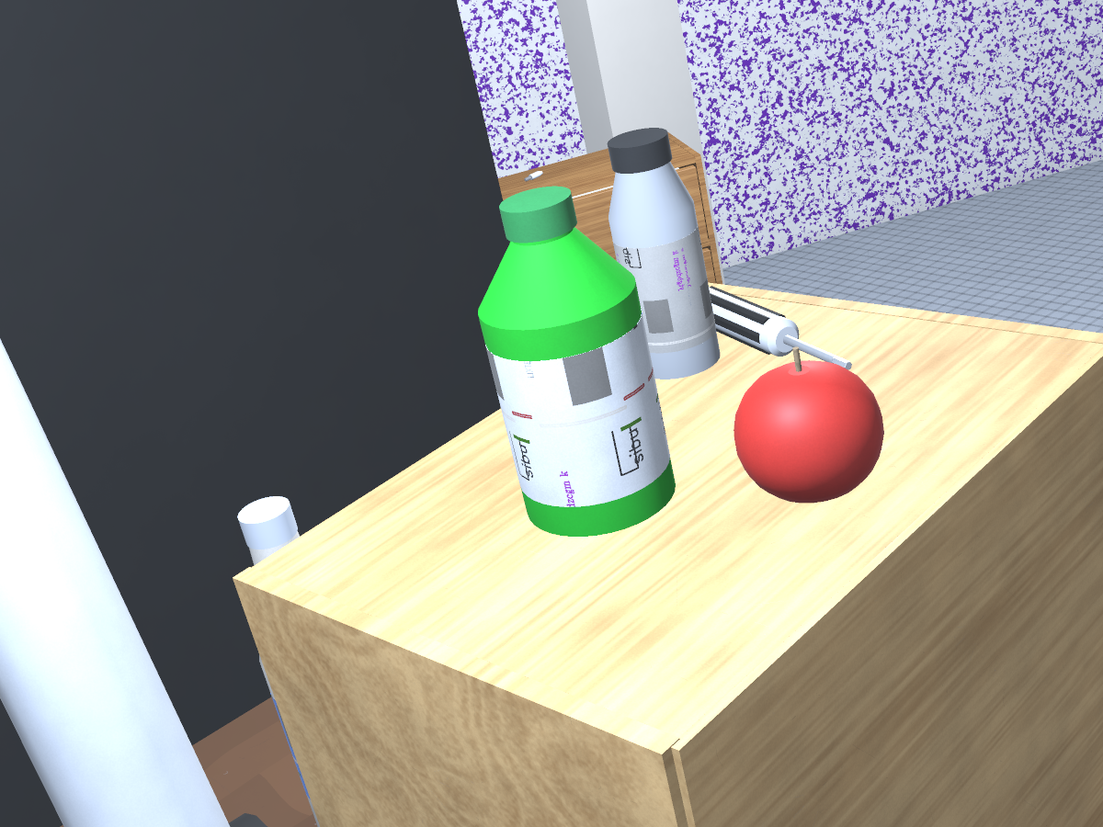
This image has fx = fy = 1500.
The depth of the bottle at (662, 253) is 29.0 inches.
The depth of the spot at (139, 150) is 44.5 inches.
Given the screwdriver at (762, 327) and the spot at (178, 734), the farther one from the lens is the screwdriver at (762, 327).
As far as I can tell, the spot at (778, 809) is 21.8 inches from the camera.
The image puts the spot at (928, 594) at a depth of 24.0 inches.
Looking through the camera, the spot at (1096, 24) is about 142.1 inches away.
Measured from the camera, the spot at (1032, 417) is 25.8 inches away.
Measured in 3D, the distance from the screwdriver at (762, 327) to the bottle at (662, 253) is 2.6 inches.
